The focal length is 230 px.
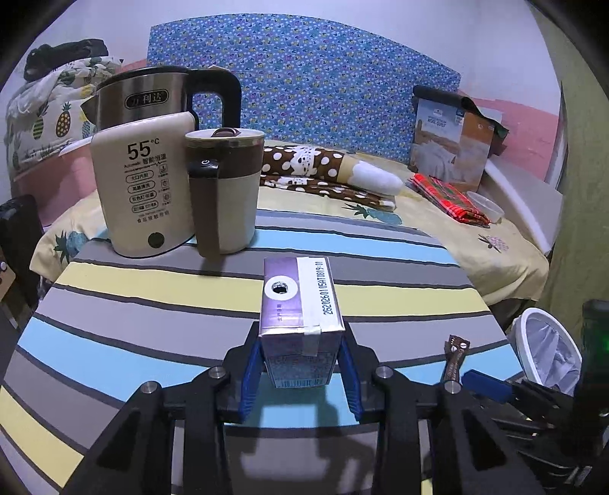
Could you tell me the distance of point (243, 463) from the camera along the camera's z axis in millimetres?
103

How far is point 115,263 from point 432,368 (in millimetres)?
361

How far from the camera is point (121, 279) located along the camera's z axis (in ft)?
0.66

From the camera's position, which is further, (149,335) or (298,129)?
(298,129)

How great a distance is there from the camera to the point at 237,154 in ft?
0.64

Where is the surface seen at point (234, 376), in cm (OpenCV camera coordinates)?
(-2.5, 4.0, 7.7)

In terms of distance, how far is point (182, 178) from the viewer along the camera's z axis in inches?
8.70

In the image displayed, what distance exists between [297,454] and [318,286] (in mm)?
110

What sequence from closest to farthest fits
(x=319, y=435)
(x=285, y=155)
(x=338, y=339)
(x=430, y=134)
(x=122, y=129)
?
1. (x=338, y=339)
2. (x=319, y=435)
3. (x=122, y=129)
4. (x=285, y=155)
5. (x=430, y=134)

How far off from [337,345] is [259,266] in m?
0.17

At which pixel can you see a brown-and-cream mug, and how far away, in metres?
(225, 198), 0.210 metres

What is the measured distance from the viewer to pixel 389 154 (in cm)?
128.0

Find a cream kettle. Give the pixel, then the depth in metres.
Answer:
(145, 190), 0.196 metres

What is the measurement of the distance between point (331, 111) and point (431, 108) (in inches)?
22.60

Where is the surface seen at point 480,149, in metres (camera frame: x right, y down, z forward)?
(0.955, -0.631, 0.865)

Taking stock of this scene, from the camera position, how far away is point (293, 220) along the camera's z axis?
34.9 cm

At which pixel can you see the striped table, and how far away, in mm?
(152,286), 205 mm

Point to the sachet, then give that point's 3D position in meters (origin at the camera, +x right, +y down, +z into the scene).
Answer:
(455, 354), at (0.144, 0.082, 0.175)

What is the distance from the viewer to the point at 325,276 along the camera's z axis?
117 mm

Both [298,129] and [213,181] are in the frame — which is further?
[298,129]

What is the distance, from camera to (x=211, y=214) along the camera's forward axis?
190mm

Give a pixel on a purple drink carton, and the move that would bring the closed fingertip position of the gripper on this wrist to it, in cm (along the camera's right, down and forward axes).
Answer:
(297, 301), offset (-0.2, -2.0, -2.7)
